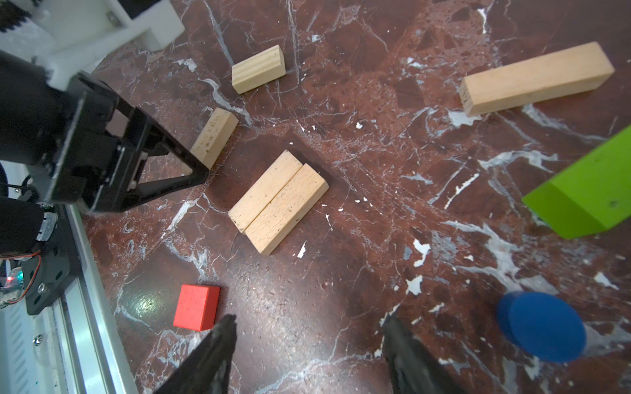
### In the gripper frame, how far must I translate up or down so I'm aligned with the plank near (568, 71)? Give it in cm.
For the arm to point straight at the plank near (568, 71), its up/down shift in gripper coordinates is 9.2 cm up.

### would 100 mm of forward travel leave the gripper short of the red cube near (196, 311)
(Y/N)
N

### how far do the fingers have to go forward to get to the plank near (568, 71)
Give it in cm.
10.0 cm.

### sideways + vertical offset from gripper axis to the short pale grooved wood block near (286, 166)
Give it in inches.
The gripper should go 0.6 in to the left and 0.9 in up.

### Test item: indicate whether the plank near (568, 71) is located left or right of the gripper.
Right, that's it.

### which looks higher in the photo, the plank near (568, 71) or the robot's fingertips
In the photo, the plank near (568, 71) appears higher than the robot's fingertips.

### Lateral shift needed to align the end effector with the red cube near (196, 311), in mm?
About 87 mm to the left, I think.

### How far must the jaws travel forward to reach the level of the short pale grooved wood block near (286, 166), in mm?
Roughly 123 mm ahead of the tips.

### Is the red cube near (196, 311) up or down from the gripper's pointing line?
For pointing at the red cube near (196, 311), the required vertical shift in the gripper frame is down.

